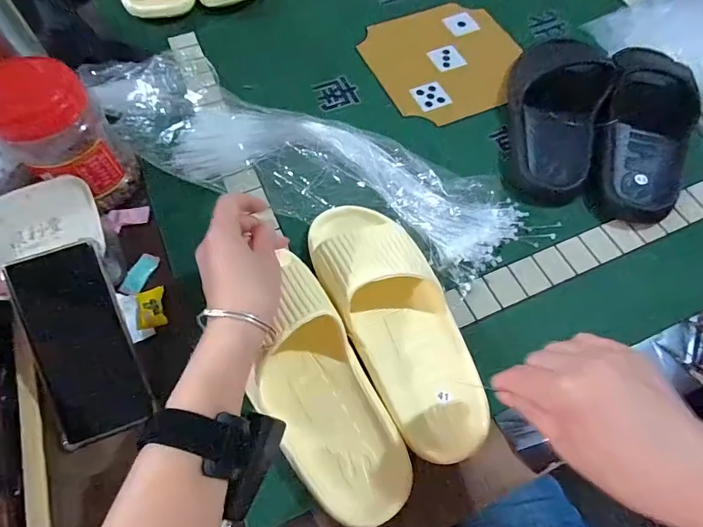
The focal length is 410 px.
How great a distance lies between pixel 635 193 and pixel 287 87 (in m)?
0.446

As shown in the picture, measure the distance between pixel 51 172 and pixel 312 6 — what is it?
43.9 cm

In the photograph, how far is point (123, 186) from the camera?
45.3 cm

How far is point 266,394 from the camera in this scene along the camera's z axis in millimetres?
349

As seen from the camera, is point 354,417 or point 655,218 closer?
point 354,417

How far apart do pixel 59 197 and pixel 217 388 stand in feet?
0.915

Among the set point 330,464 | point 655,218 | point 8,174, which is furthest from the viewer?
point 655,218

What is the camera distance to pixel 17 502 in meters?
0.325

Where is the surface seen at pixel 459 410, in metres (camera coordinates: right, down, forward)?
(0.092, 0.126, 0.345)

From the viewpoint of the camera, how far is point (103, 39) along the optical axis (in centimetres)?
55.8

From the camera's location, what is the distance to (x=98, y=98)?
0.504 metres

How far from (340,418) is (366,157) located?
0.288 meters

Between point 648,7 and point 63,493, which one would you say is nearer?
point 63,493

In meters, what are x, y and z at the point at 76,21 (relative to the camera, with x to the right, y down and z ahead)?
(-0.373, -0.328, 0.558)

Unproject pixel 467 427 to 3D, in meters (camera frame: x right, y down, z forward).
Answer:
(0.096, 0.137, 0.335)

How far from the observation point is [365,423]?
1.118 ft

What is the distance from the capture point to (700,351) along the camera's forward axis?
391mm

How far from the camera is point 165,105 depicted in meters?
0.485

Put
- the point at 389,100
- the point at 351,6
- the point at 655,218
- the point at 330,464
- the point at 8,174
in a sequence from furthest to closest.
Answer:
the point at 351,6
the point at 389,100
the point at 655,218
the point at 8,174
the point at 330,464

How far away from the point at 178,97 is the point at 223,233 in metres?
0.278

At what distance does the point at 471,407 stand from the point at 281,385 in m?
0.164

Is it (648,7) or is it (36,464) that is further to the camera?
(648,7)

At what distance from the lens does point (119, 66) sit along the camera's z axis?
532 mm
